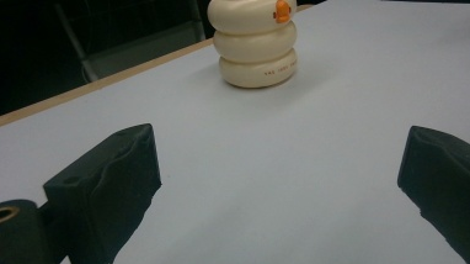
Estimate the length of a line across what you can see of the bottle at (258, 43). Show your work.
Physical size ≈ 9.2 cm
Opposite edges: (214, 43), (293, 43)
Apparent size = 293 − 214 = 79 px
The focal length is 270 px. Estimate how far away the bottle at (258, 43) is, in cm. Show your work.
Distance from the camera = focal length × physical size / apparent size = 270 × 9.2 / 79 = 31.4 cm
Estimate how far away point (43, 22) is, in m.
1.241
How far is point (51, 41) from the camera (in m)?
1.290
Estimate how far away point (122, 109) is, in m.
0.330
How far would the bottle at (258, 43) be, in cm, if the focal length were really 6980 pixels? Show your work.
Distance from the camera = focal length × physical size / apparent size = 6980 × 9.2 / 79 = 812.9 cm
